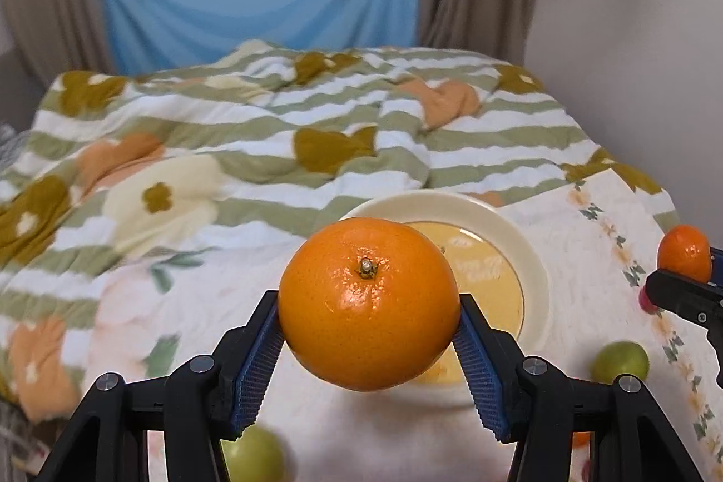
**Question:** Considering only the big orange at <367, 293> and the green fruit at <620, 358>, is the green fruit at <620, 358> in the foreground or the background?
**Answer:** the background

**Question:** If I put my fingers on the right side of the big orange at <367, 293>, from the camera's view, are they between the big orange at <367, 293> and the green fruit at <620, 358>?
**Answer:** yes

**Question:** Suppose the image is mirrored so that its left and right trade places. Is the green fruit at <620, 358> then on the left or right side?
**Answer:** left

